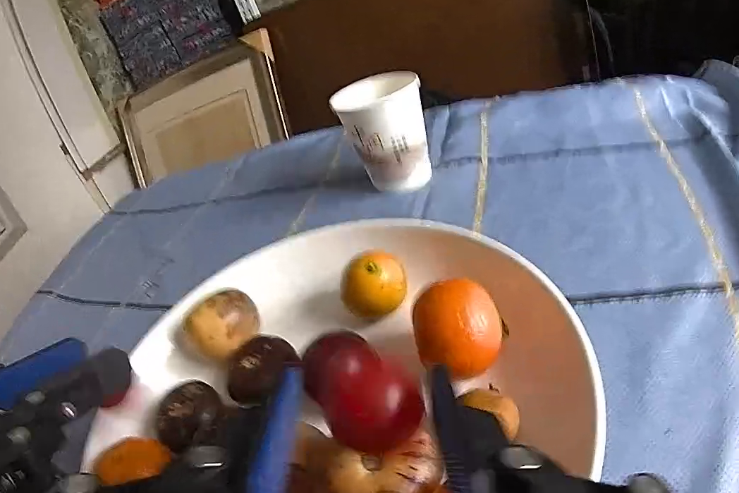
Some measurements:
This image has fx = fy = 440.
Comparing the white oval ceramic bowl and the blue striped tablecloth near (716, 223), the smaller distance from the camera belongs to the white oval ceramic bowl.
The real width of the white paper cup is roughly 6.1 centimetres.
